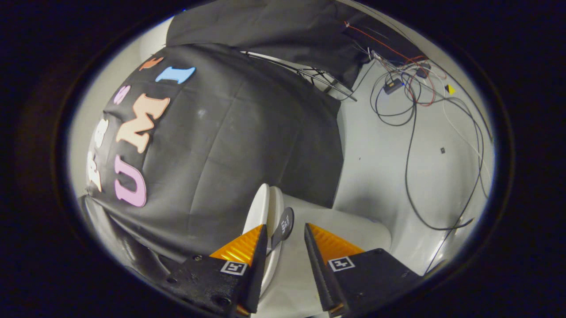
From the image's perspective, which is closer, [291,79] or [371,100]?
[371,100]

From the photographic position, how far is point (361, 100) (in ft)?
2.114

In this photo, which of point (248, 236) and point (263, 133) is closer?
point (248, 236)

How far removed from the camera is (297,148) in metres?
0.626

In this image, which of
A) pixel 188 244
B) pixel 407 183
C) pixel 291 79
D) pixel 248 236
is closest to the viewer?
pixel 248 236

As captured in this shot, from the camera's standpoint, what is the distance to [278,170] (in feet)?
1.944

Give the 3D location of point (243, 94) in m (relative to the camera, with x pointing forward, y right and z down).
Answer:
(0.571, -0.201, -0.360)

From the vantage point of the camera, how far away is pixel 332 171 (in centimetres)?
65.2

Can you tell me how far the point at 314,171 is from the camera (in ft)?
2.073

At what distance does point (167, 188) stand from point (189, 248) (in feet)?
1.245

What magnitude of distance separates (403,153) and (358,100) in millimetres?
483

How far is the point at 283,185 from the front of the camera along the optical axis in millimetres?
593

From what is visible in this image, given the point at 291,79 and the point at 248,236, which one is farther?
the point at 291,79

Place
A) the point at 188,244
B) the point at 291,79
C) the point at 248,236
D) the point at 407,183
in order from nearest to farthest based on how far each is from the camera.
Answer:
the point at 248,236 → the point at 407,183 → the point at 188,244 → the point at 291,79

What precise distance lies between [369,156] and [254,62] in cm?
85.8

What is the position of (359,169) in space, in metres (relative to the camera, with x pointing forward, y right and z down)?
(0.550, 0.306, 0.036)

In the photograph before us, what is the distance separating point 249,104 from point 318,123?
0.350 meters

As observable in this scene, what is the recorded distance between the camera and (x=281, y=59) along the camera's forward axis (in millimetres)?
748

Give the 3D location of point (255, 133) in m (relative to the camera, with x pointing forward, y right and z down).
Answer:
(0.572, -0.132, -0.136)

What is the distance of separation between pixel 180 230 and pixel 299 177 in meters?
0.682

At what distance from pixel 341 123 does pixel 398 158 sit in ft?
1.650

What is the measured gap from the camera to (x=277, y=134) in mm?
601

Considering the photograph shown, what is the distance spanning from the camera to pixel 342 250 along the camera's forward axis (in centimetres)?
8.0
